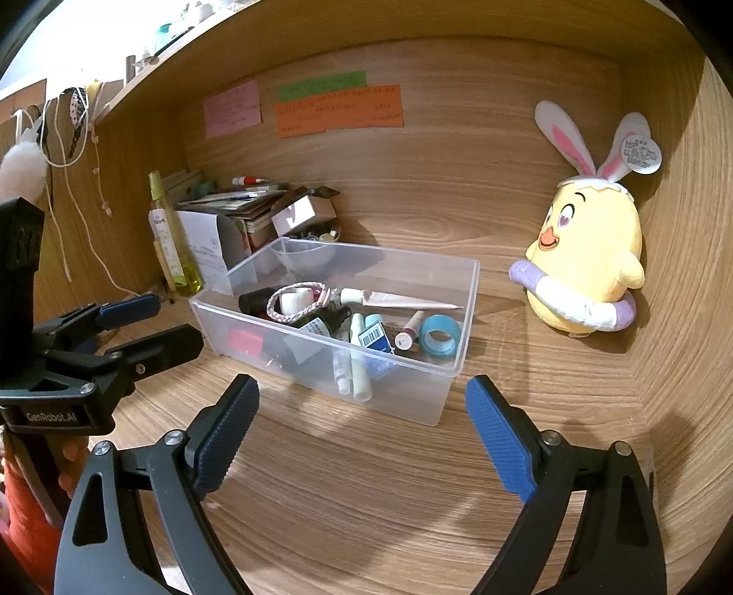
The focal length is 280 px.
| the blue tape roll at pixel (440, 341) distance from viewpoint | 26.0 cm |
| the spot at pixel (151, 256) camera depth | 44.9 cm |
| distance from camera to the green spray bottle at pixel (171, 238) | 36.1 cm |
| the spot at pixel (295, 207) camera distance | 38.4 cm |
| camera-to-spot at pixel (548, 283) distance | 22.8 cm |
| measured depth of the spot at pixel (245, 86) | 36.0 cm |
